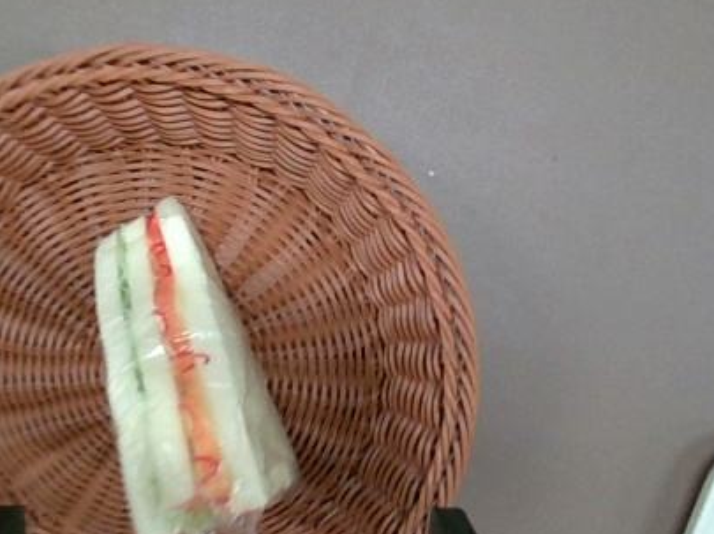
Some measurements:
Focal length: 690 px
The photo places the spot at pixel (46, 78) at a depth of 274 millimetres.
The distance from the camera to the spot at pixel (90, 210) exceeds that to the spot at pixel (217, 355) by 64 millimetres.
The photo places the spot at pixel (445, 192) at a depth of 353 millimetres.
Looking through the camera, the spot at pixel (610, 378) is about 371 millimetres away.
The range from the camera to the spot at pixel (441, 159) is 351 millimetres.
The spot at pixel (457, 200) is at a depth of 354 millimetres.
